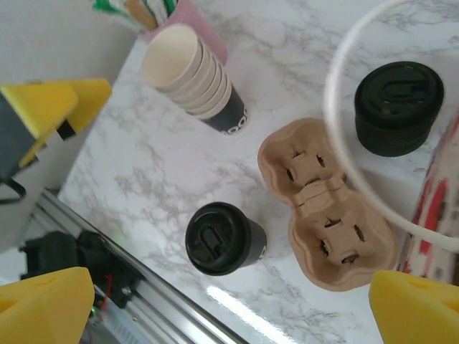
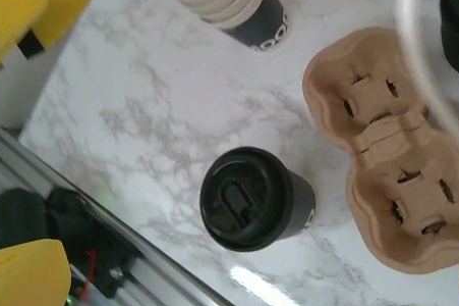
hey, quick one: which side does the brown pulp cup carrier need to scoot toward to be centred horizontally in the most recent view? Left.
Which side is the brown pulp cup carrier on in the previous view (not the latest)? Right.
